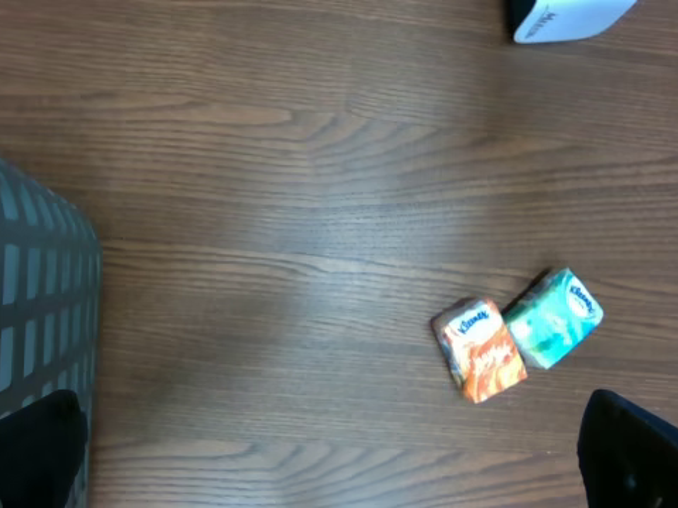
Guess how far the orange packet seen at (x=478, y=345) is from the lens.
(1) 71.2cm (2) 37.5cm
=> 2
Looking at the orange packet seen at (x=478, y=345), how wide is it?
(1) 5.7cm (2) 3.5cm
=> 1
